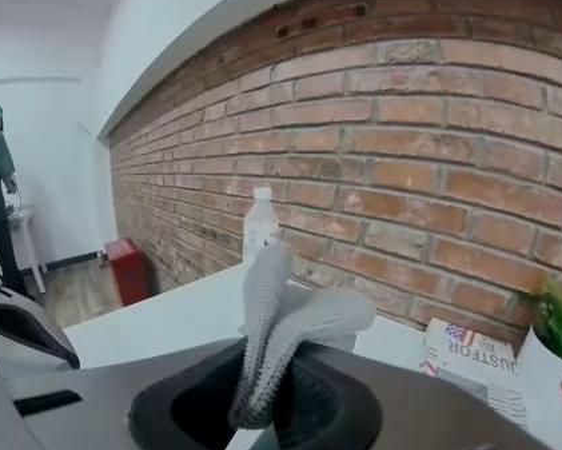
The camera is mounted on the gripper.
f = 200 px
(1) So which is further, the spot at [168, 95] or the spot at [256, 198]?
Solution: the spot at [168, 95]
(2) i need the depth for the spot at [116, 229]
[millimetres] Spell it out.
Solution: one thousand nine hundred fifty millimetres
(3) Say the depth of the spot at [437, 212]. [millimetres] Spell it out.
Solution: three hundred two millimetres
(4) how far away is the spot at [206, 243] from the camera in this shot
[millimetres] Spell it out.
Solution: seven hundred twenty-two millimetres
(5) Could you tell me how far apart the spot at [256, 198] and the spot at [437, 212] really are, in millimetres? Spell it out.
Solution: three hundred twenty millimetres
